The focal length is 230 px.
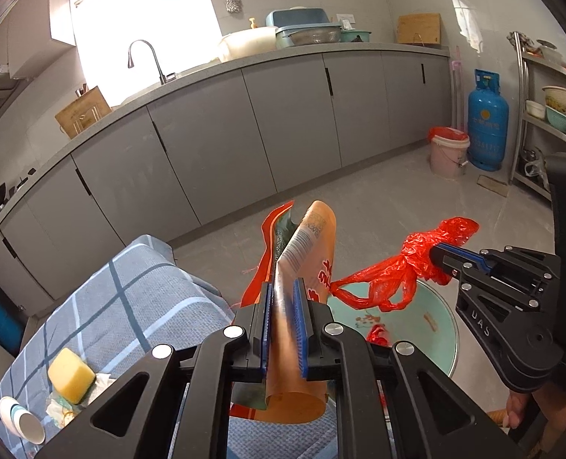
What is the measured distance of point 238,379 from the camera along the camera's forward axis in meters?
0.07

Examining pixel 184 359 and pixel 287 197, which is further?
pixel 287 197

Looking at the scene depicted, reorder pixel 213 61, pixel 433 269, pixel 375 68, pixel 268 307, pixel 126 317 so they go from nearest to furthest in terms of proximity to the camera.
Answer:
pixel 268 307, pixel 433 269, pixel 126 317, pixel 375 68, pixel 213 61

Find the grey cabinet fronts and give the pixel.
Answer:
(214, 140)

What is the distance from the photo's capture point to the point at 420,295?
30.1 centimetres

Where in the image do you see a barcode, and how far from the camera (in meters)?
(305,253), 0.156 meters

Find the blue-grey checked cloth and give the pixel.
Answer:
(132, 294)

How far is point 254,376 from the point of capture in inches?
2.59

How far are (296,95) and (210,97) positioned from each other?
1.288ft

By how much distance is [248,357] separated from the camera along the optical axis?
7.0 cm

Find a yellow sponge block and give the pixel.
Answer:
(72, 375)

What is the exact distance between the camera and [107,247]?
0.96m

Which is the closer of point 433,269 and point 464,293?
point 464,293

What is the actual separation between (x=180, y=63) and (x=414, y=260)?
158.2 centimetres

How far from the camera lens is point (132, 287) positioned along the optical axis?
0.27 metres

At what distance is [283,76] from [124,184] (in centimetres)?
86.4

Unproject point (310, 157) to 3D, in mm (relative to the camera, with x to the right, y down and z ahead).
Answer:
(145, -370, 1161)

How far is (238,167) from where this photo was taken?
1044 mm

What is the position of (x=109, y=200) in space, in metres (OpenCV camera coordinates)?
(-0.806, -0.137, 0.854)

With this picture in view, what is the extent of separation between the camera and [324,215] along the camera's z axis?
186 millimetres

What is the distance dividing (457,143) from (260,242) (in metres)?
1.17
